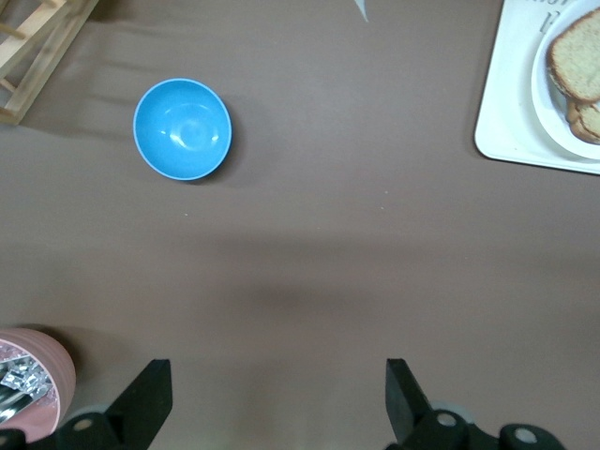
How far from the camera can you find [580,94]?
464mm

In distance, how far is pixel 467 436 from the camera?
0.320 feet

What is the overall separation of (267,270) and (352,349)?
0.191 m

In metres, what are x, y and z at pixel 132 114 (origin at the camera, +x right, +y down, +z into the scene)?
(-0.256, -0.172, 0.543)

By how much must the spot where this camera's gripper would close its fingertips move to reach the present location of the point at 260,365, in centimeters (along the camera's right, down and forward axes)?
(-6.1, 16.6, 44.3)

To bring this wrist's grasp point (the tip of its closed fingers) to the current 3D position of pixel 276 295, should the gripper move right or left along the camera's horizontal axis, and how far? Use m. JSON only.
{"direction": "left", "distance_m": 0.033}

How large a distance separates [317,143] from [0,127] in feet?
1.592

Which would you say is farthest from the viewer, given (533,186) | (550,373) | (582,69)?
(550,373)

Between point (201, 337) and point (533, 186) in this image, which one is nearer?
point (533, 186)

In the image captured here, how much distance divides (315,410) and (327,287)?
0.726 ft

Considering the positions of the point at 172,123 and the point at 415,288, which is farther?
the point at 415,288

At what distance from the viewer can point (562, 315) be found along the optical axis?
0.573m

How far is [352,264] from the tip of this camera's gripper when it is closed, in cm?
41.7

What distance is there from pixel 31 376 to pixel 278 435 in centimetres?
42.2

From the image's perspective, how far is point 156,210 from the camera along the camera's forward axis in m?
0.567

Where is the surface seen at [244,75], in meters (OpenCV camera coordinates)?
(-0.086, -0.224, 0.528)

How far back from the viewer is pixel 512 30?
506 millimetres

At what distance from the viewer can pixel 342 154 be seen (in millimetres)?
543

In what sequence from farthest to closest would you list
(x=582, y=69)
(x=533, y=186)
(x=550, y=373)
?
(x=550, y=373) → (x=533, y=186) → (x=582, y=69)

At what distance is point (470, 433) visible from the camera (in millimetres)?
99

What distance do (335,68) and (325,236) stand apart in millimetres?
247

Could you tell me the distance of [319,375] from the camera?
60.7 centimetres

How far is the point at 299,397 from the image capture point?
0.615 meters

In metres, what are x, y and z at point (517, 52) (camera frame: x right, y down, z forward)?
(0.304, -0.252, 0.511)

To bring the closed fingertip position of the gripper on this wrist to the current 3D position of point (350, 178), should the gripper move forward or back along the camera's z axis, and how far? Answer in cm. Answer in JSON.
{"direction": "forward", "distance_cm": 38.5}

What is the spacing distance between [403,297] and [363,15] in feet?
1.391

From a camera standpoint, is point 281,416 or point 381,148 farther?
point 281,416
